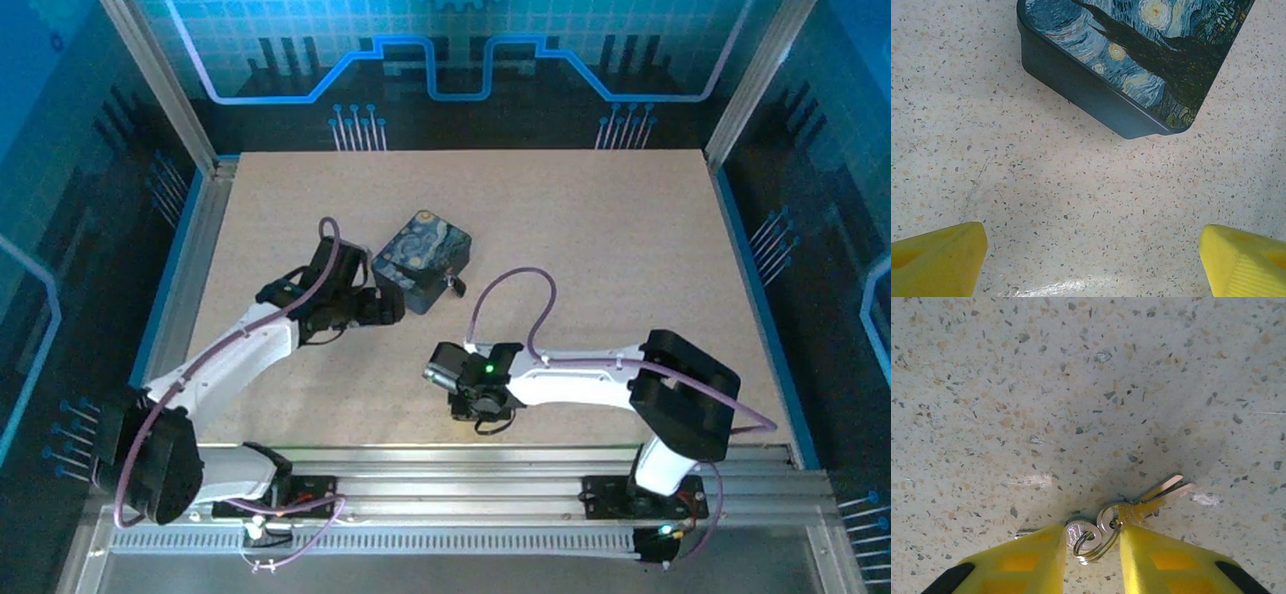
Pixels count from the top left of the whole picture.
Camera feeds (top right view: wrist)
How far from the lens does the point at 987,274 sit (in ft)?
0.61

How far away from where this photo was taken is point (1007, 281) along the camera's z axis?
0.624 feet

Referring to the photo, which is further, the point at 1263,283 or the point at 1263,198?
the point at 1263,198

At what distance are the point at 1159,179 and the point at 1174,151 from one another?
31 mm

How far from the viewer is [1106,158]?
21.8 centimetres

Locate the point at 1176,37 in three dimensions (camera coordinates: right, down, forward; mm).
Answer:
(58, -73, 157)

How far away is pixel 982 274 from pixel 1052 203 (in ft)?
0.25

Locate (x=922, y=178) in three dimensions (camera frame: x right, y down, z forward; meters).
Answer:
(-0.125, 0.023, 0.180)

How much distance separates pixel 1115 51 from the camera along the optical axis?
0.14 m

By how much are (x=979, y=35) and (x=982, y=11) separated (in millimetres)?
21

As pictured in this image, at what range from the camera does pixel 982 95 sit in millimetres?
194

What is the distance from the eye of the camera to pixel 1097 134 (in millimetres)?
217

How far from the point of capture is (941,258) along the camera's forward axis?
6.8 centimetres

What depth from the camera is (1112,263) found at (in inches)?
8.39

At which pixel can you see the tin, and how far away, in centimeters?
[1095, 86], 15.2 centimeters

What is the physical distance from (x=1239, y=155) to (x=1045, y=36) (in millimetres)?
234

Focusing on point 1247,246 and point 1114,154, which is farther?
point 1114,154

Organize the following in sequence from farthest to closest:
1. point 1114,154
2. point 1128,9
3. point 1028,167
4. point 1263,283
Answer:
point 1114,154
point 1028,167
point 1128,9
point 1263,283
